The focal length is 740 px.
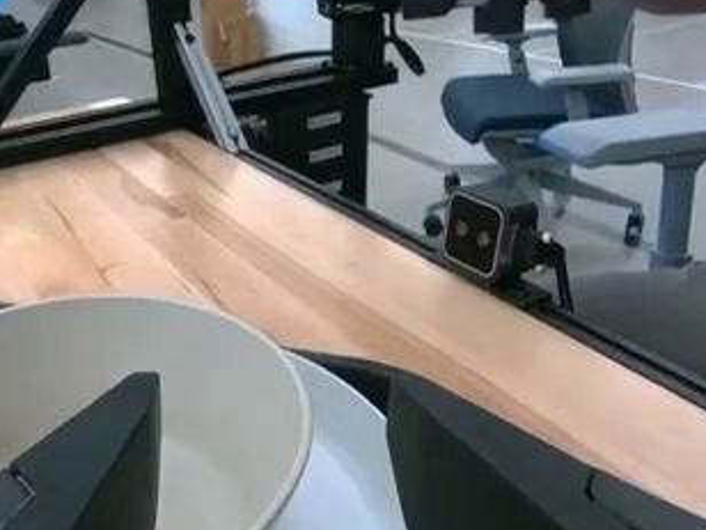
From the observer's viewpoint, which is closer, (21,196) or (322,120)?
(21,196)

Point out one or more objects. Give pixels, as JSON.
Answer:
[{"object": "office chair", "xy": [594, 129]}, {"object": "bowl", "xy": [42, 427]}]

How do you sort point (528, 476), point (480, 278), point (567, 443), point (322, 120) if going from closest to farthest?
1. point (528, 476)
2. point (567, 443)
3. point (480, 278)
4. point (322, 120)

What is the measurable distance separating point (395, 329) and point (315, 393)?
0.104 metres

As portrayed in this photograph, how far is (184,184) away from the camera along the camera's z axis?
0.620 m

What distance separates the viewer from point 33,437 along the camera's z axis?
0.306 metres

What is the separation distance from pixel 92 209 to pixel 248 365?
0.341 meters

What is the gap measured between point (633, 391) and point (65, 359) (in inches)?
10.56

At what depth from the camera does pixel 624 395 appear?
0.379 m

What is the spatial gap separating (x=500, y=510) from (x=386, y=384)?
29.0 cm

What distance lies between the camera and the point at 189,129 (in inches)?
29.46

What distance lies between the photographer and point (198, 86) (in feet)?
2.322

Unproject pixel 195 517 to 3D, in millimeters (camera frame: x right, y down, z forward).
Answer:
(-62, 100, 287)

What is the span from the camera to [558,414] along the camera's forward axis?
36.4 centimetres

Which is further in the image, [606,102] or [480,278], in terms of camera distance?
[606,102]

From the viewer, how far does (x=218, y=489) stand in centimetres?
29.6

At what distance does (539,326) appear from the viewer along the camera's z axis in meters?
0.432

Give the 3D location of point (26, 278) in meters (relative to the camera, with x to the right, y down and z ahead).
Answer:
(-0.220, 0.009, 0.471)
